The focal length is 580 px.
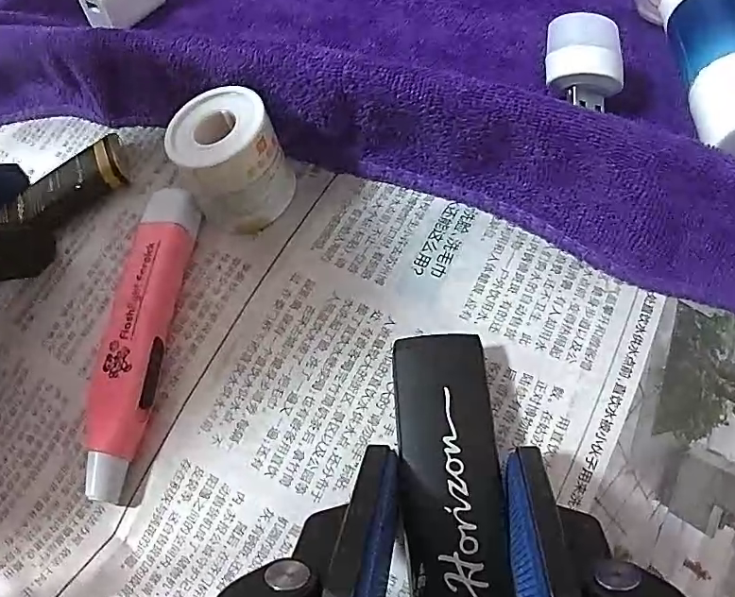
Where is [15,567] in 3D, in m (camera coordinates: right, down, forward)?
(-0.094, 0.067, 0.119)

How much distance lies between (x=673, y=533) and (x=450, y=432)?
5.6 centimetres

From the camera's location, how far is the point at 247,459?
131 millimetres

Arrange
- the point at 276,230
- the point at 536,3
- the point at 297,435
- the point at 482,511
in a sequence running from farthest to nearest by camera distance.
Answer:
the point at 536,3
the point at 276,230
the point at 297,435
the point at 482,511

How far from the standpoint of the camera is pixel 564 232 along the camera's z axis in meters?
0.14

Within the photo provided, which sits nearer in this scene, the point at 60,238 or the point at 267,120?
the point at 267,120

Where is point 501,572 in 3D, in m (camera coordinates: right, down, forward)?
(0.025, 0.054, 0.103)

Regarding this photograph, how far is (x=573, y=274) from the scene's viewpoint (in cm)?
14.1

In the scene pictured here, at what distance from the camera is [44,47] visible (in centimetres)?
17.6

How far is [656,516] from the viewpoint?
0.11 m

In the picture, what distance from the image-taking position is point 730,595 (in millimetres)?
99

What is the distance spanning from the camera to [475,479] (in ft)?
0.37

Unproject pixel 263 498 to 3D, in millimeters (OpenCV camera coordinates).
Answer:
(-25, 45, 127)

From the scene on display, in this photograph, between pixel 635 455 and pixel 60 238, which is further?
pixel 60 238

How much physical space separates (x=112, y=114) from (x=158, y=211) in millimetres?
65

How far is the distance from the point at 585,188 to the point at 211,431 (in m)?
0.11

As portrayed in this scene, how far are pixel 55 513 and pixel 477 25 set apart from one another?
20.1cm

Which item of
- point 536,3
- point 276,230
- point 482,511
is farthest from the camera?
point 536,3

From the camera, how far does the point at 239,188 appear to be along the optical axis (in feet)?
0.48

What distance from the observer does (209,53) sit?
150 mm

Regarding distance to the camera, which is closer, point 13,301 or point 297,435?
point 297,435

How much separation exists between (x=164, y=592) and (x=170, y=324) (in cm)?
6.8

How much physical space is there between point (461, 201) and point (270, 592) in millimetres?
112
